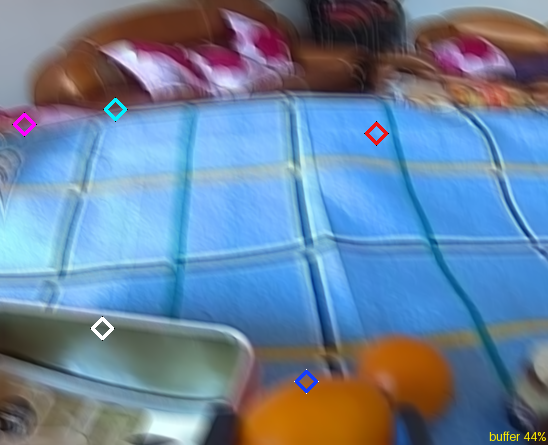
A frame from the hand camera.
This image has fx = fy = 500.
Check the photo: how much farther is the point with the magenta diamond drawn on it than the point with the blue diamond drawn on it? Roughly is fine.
Roughly 1.15 meters farther from the camera.

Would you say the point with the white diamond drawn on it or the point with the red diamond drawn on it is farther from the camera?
That would be the point with the red diamond drawn on it.

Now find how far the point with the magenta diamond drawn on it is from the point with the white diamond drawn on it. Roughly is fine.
About 1.30 meters.

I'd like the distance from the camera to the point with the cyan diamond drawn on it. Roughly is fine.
Estimated at 1.95 meters.

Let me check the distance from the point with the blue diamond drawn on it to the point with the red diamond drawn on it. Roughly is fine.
0.29 meters

